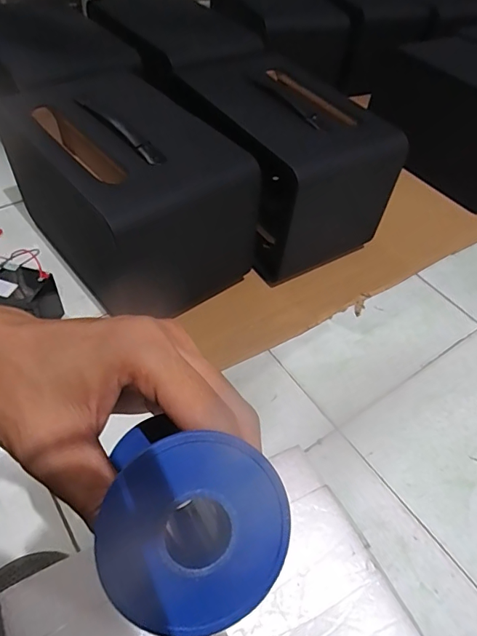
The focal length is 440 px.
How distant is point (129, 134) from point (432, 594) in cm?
76.8

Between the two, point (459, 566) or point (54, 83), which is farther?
point (54, 83)

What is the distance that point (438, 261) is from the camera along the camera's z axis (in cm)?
97.6

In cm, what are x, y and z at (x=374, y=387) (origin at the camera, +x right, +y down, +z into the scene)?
(23.1, 11.8, 75.6)

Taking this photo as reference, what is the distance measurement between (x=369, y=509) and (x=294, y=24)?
1.24m

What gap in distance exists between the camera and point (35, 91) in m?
0.80

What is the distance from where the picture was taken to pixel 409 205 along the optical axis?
1048mm

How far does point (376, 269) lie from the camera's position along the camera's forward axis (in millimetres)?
932

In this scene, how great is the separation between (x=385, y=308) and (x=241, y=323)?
293 millimetres

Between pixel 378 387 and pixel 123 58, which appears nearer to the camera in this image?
pixel 378 387

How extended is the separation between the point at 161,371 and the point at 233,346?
61.7 cm

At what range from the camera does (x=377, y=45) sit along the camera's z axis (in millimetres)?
1280

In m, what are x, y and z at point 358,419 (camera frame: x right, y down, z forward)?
(0.192, 0.163, 0.714)

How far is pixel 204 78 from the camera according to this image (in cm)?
90.3

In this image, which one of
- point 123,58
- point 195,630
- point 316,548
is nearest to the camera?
point 195,630

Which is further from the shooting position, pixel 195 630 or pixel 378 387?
pixel 378 387

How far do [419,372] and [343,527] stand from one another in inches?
21.24

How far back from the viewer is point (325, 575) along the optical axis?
0.934ft

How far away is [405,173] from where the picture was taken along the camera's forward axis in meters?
1.09

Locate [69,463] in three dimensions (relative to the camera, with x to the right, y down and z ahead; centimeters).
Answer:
(-6.0, 5.2, 15.9)

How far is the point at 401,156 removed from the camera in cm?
79.7

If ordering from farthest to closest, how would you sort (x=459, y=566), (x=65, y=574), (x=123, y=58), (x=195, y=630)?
(x=123, y=58), (x=459, y=566), (x=65, y=574), (x=195, y=630)

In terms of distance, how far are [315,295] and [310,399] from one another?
0.23m
